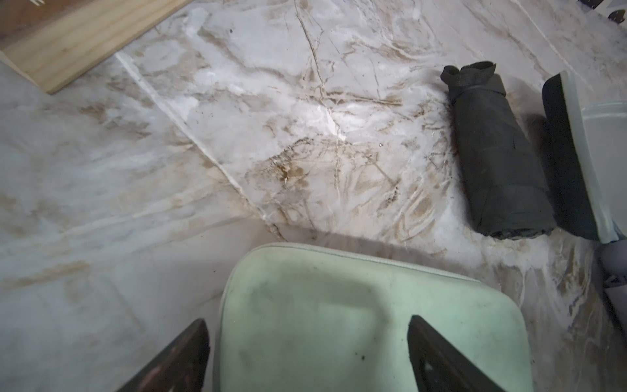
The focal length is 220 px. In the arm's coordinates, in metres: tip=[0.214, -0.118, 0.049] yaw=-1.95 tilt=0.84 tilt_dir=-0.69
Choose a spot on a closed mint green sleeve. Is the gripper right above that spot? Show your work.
Closed mint green sleeve: pixel (356, 322)
Spot straight below the gripper: (309, 328)
Gap right in the image: about 0.021 m
Gap up in the image: about 0.002 m
Image right, in the arm's axes = (cos(yaw), sin(yaw)) = (cos(-1.95), sin(-1.95)) = (-0.370, -0.929)
Image up, in the arm's axes = (-sin(yaw), cos(yaw)) = (0.929, -0.370)
Move = gap right * image right + gap up * image up = 0.021 * (-0.370, -0.929) + 0.002 * (0.929, -0.370) = (-0.006, -0.020) m
Goal = tip + move = (0.214, -0.118) + (-0.006, -0.020) = (0.208, -0.138) m
Length of the move = sqrt((-0.006)^2 + (-0.020)^2) = 0.021 m
Lined up (within 0.02 m)? 0.021 >= 0.02, so no
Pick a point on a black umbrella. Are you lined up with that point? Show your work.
Black umbrella: pixel (492, 159)
Spot straight below the gripper: (309, 328)
Gap right in the image: about 0.160 m
Gap up in the image: about 0.106 m
Image right, in the arm's axes = (cos(yaw), sin(yaw)) = (cos(-1.95), sin(-1.95)) = (-0.370, -0.929)
Image up, in the arm's axes = (-sin(yaw), cos(yaw)) = (0.929, -0.370)
Move = gap right * image right + gap up * image up = 0.160 * (-0.370, -0.929) + 0.106 * (0.929, -0.370) = (0.039, -0.188) m
Goal = tip + move = (0.214, -0.118) + (0.039, -0.188) = (0.253, -0.306) m
Length of the move = sqrt(0.039^2 + (-0.188)^2) = 0.192 m
Lined up (within 0.02 m)? 0.192 >= 0.02, so no
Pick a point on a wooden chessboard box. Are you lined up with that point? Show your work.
Wooden chessboard box: pixel (67, 41)
Spot straight below the gripper: (309, 328)
Gap right in the image: about -0.129 m
Gap up in the image: about 0.136 m
Image right, in the arm's axes = (cos(yaw), sin(yaw)) = (cos(-1.95), sin(-1.95)) = (-0.370, -0.929)
Image up, in the arm's axes = (-sin(yaw), cos(yaw)) = (0.929, -0.370)
Move = gap right * image right + gap up * image up = -0.129 * (-0.370, -0.929) + 0.136 * (0.929, -0.370) = (0.174, 0.070) m
Goal = tip + move = (0.214, -0.118) + (0.174, 0.070) = (0.388, -0.048) m
Length of the move = sqrt(0.174^2 + 0.070^2) = 0.188 m
Lined up (within 0.02 m)? 0.188 >= 0.02, so no
